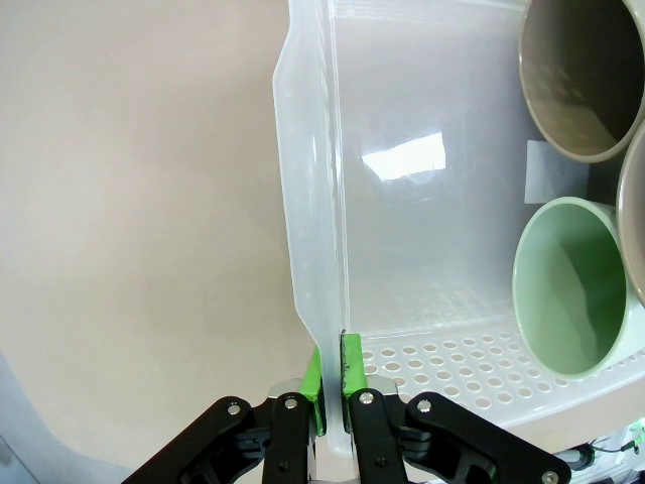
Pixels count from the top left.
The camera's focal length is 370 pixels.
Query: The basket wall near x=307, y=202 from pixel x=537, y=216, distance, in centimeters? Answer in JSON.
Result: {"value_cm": 12.1}
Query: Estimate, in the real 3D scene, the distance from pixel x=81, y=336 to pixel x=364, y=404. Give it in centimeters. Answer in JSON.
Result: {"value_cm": 28.8}
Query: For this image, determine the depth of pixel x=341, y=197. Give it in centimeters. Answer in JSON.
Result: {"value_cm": 19.2}
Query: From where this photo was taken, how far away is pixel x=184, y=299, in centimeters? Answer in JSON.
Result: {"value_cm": 24.4}
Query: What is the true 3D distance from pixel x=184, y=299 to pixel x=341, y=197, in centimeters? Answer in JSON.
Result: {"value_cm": 13.5}
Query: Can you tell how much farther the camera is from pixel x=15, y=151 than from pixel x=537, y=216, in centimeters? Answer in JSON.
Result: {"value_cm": 5.7}
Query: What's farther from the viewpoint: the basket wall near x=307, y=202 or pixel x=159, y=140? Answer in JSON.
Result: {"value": "pixel x=159, y=140"}
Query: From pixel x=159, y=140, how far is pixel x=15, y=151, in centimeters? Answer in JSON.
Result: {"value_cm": 14.8}
